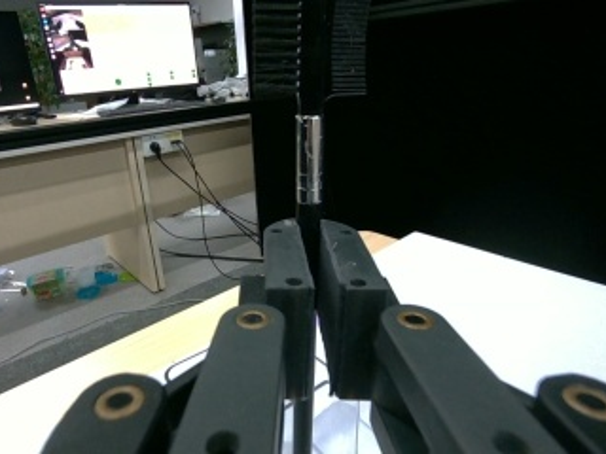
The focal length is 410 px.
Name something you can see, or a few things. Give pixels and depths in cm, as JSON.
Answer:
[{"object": "silver metal ferrule", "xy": [307, 171], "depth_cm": 10.3}]

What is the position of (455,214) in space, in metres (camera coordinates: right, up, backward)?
(0.437, 0.035, -1.215)

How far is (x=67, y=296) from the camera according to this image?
5.776ft

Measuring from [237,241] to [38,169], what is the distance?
1072mm

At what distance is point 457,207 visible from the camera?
1204 mm

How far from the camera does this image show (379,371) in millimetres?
77

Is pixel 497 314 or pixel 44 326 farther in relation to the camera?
pixel 44 326

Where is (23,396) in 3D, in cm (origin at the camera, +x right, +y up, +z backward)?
(-25.2, -15.3, -35.2)

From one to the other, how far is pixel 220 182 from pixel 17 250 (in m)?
0.81

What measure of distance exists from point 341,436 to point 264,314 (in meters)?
0.19

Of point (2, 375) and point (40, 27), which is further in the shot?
point (40, 27)

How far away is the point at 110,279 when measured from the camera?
1.86 m

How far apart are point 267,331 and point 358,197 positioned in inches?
54.66

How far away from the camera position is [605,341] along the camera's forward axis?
0.38 metres

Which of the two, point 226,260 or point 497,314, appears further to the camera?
point 226,260

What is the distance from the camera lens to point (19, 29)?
1.45 m

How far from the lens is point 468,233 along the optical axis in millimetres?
1205

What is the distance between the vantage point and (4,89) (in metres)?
1.47
